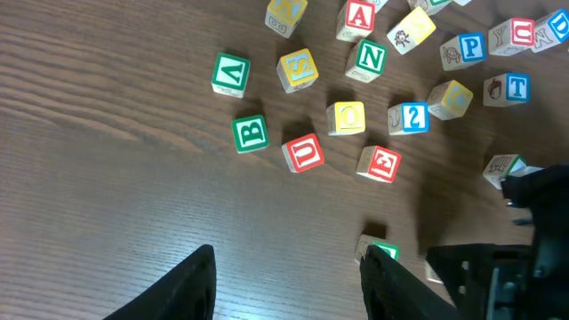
Prompt: If a marble started at the yellow block at pixel [420, 27] and rolled straight toward the right edge of the photo, would it cross the photo's centre line? Answer in JSON.
Response: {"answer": "no"}

Prompt: If the wooden cube at pixel [229, 76] and the yellow block at pixel [420, 27] are sorted by x with reverse=False, which ends up last, the wooden cube at pixel [229, 76] or the yellow block at pixel [420, 27]? Answer in JSON.
Response: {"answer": "the yellow block"}

